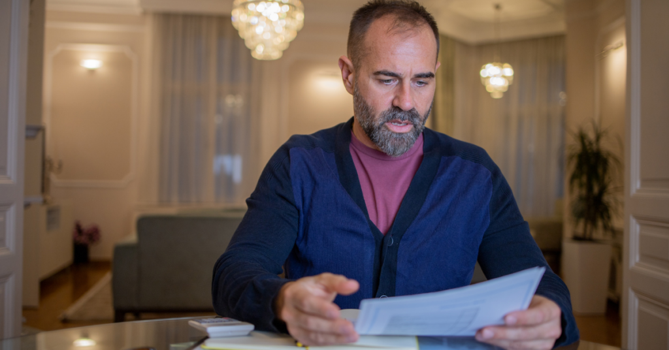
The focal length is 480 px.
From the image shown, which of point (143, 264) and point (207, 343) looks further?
point (143, 264)

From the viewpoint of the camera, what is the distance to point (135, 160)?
5.93m

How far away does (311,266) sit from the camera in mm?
1133

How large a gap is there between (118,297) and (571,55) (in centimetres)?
490

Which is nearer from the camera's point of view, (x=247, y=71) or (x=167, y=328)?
(x=167, y=328)

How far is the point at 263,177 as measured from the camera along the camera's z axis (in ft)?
3.92

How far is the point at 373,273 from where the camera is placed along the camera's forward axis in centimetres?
109

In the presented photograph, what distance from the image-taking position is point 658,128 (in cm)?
175

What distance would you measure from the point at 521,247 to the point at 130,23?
5960 mm

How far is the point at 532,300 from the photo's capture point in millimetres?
798

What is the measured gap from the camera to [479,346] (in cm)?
76

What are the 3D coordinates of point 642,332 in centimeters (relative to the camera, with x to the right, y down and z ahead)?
(119, 61, 185)

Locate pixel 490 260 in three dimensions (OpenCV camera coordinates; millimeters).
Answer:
(369, 202, 1140)

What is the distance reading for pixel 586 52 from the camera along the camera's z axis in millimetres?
5066

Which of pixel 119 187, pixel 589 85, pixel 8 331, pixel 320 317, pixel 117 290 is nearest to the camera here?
pixel 320 317

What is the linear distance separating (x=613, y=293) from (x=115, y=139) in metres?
5.57

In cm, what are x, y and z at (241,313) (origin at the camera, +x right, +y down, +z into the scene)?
(-16, 24, 83)

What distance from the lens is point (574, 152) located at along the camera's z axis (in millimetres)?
4371

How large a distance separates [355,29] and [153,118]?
5.17 meters

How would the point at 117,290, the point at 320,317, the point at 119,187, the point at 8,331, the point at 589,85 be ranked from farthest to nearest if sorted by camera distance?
the point at 119,187 > the point at 589,85 > the point at 117,290 > the point at 8,331 > the point at 320,317

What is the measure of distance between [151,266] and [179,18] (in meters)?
3.87

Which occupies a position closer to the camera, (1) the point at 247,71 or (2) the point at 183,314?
(2) the point at 183,314

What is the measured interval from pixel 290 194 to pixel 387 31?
447 millimetres
